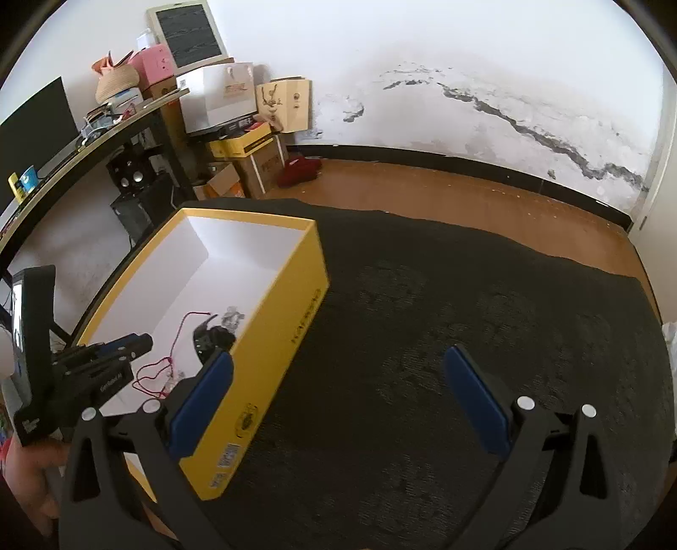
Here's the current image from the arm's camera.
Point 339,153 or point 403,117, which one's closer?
point 403,117

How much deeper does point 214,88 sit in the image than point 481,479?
0.754 m

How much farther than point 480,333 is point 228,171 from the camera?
0.856 m

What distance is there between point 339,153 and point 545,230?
1.299 m

